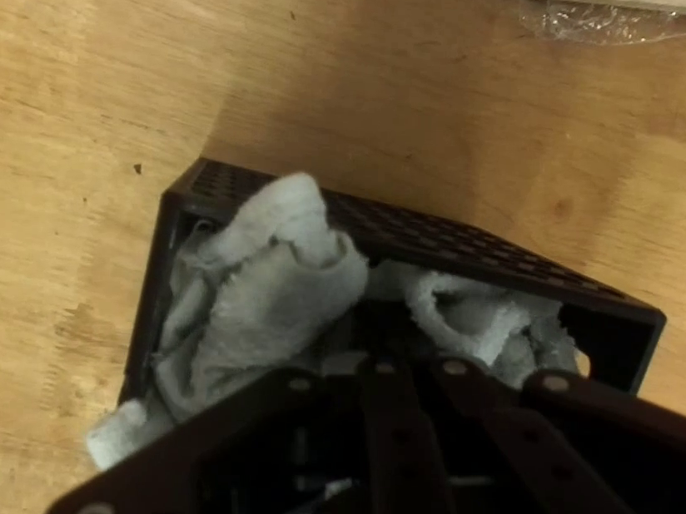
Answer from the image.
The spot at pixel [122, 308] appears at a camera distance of 0.28 m.
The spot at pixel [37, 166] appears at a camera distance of 0.26 m.
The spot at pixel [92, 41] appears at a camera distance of 0.25 m.
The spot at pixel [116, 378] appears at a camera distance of 0.28 m.
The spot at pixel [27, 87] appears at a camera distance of 0.25 m.
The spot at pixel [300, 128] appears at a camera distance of 0.28 m.
